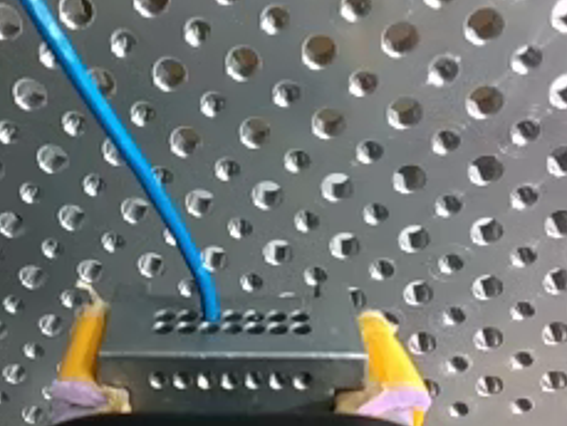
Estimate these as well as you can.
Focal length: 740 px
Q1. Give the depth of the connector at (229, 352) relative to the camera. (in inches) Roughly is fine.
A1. 4

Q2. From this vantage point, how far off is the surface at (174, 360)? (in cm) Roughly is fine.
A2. 11

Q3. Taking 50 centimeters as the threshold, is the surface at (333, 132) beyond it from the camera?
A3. no

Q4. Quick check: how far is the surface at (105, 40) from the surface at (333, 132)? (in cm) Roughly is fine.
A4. 7

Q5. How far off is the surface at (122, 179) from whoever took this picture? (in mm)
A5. 214

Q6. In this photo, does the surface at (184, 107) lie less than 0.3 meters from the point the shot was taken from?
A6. yes

